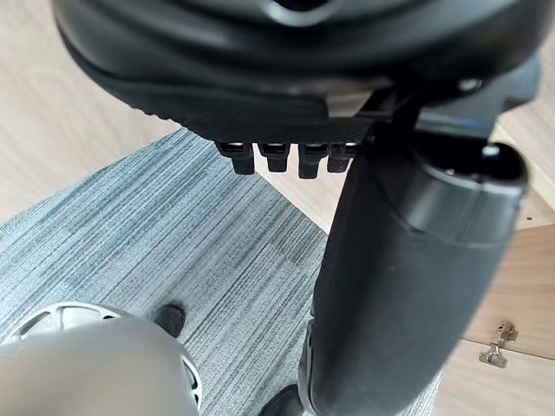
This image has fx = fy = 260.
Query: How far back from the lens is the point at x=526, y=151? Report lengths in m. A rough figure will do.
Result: Somewhere near 0.25 m.
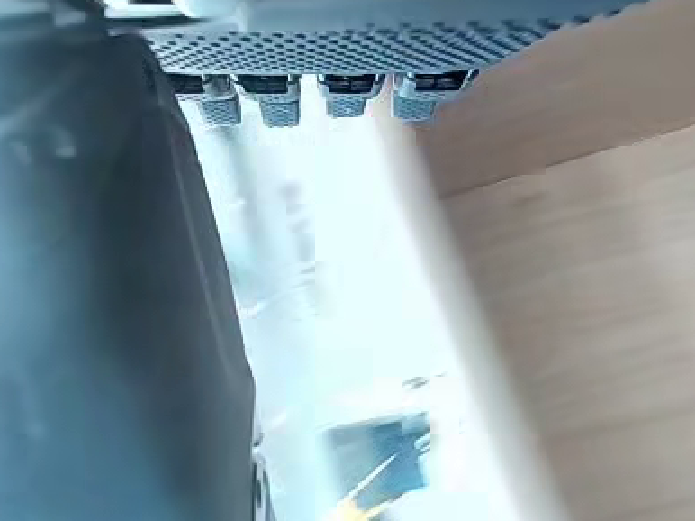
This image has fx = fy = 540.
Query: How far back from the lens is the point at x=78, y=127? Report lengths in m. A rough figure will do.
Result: Somewhere near 0.05 m.
